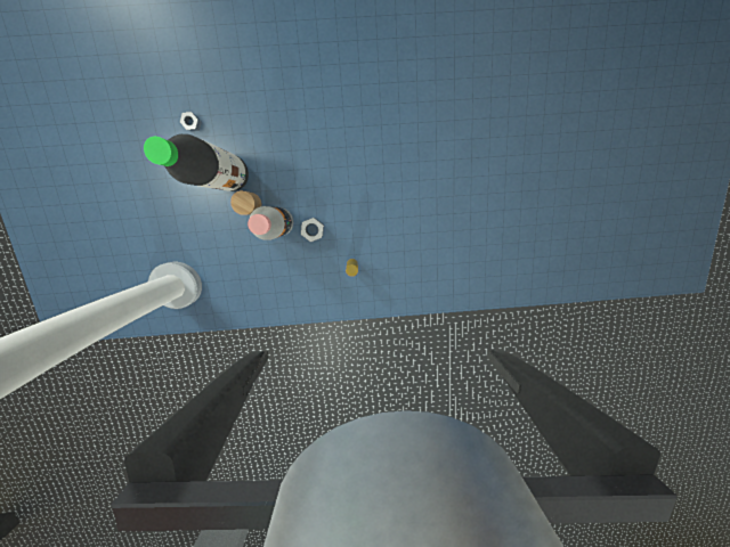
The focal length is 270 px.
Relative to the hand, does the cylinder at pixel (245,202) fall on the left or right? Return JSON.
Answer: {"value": "left"}
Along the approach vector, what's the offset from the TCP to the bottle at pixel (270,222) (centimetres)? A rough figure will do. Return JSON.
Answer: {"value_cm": 31}
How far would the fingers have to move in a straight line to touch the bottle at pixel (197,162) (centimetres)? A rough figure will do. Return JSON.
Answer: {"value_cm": 36}
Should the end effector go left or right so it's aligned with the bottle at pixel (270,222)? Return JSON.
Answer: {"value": "left"}
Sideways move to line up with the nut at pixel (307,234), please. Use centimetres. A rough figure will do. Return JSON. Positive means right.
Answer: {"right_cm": -11}
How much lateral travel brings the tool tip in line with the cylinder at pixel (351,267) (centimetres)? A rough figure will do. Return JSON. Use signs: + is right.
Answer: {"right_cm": -2}
